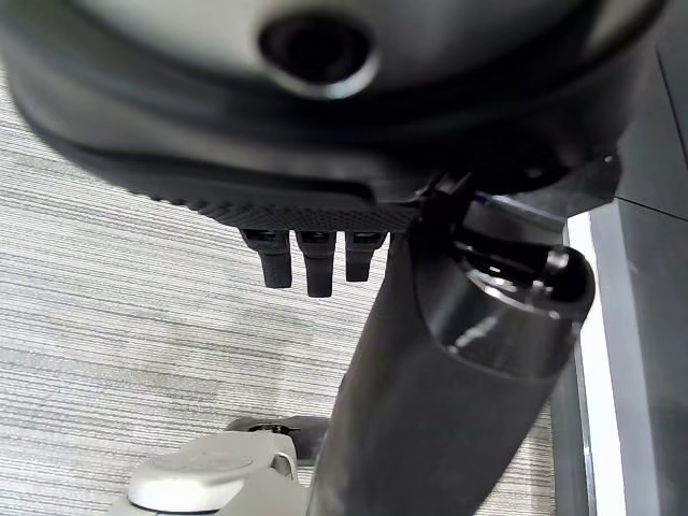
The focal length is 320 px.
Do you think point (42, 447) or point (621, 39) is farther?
point (42, 447)

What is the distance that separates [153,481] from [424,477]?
20.0 centimetres

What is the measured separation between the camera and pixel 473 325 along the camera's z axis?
0.066m

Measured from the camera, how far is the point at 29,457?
17.88 inches

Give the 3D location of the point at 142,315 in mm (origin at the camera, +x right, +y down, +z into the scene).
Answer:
(-350, 72, 525)

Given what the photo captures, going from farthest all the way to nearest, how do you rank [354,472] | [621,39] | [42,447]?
[42,447]
[354,472]
[621,39]

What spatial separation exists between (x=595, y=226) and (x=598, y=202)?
2.342 feet

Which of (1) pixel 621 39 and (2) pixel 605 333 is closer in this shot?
(1) pixel 621 39

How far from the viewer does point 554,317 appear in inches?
2.49

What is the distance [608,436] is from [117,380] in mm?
779

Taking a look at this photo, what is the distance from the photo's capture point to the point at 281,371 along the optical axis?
1.791 feet

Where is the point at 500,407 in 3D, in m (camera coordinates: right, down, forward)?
(0.030, 0.029, 0.070)

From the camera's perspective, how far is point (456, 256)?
0.068 m

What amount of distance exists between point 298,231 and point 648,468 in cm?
73.3

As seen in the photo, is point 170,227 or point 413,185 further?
point 170,227

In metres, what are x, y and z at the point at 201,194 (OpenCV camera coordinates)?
(-0.031, -0.015, 0.065)

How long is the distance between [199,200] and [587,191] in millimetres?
77

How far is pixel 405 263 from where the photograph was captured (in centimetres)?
7.5

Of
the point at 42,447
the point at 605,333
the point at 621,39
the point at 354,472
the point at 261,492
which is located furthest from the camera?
the point at 605,333

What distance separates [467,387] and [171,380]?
1.848 feet

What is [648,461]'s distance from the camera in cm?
52.9

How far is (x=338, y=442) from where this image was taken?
0.320ft

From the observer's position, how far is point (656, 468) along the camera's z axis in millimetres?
529
